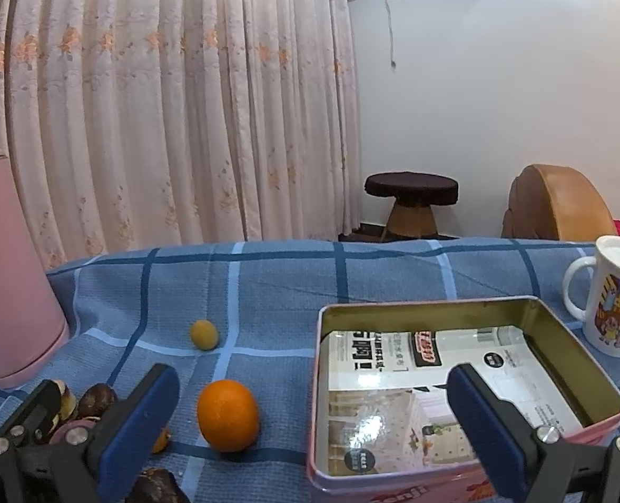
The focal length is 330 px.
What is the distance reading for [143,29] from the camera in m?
0.875

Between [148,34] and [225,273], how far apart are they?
1.145 m

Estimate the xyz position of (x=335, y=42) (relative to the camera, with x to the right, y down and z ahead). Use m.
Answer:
(0.178, -1.501, 1.958)

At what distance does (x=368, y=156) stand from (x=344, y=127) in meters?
0.400

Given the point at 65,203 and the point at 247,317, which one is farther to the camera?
the point at 65,203

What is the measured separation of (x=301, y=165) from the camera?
1945 mm

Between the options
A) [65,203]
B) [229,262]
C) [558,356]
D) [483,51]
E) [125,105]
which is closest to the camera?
[558,356]

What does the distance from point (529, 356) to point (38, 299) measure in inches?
19.01

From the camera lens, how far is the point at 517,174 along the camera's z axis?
1.967 meters

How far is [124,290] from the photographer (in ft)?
1.036

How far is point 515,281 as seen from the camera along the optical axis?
0.287 m

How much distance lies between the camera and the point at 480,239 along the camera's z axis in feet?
1.078

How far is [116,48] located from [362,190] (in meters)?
2.097

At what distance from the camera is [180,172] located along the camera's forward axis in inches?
47.38

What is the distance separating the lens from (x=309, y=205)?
208.1 centimetres

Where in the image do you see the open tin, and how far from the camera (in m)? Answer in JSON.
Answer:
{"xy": [458, 490], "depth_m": 0.116}

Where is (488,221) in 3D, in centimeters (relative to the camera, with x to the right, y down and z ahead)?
(137.7, -25.1, 222.1)

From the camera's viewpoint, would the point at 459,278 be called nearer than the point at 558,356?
No
